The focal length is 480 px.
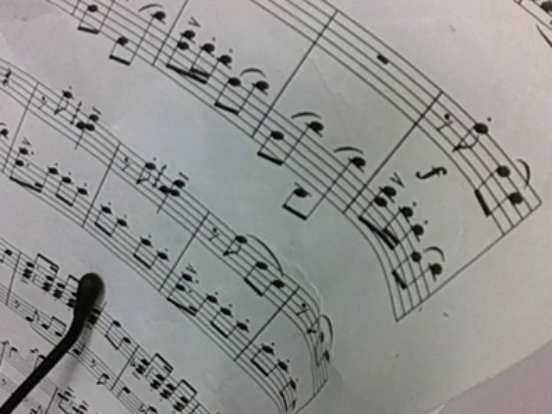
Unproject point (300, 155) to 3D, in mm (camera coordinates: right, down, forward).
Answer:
(4, -9, 82)

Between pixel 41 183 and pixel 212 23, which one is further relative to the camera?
pixel 41 183

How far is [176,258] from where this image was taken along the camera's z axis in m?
0.096

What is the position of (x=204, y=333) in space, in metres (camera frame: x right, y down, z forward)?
(-0.015, 0.027, 0.098)

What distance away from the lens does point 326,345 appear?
0.282 ft

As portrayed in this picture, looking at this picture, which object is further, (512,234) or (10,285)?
(10,285)

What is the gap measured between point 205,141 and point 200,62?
0.58 inches

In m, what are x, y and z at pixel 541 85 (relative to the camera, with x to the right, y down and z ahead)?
(0.040, -0.019, 0.064)

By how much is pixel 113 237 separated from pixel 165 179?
20mm

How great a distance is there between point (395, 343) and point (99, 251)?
0.215 ft

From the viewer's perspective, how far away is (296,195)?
0.276ft

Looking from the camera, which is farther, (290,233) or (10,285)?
(10,285)

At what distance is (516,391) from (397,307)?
1.521ft

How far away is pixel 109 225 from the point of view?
3.89 inches

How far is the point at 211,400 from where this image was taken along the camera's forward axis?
101 mm

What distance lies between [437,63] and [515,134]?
0.016 m

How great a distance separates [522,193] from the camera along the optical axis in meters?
0.068

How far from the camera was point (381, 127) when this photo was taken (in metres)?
0.075

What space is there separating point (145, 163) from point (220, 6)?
3.4 cm

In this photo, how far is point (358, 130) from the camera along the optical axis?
3.02 inches

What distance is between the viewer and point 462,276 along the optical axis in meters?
0.073
